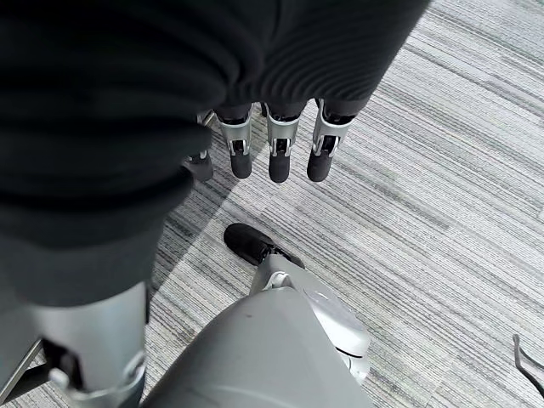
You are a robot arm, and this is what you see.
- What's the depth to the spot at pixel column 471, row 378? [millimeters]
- 485 millimetres, roughly.
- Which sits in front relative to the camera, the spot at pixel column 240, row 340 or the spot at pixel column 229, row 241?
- The spot at pixel column 240, row 340, I think.
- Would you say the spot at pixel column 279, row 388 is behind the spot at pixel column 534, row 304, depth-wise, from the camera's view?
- no
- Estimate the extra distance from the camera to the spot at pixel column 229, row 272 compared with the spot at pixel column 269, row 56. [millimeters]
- The spot at pixel column 229, row 272 is farther by 475 millimetres.
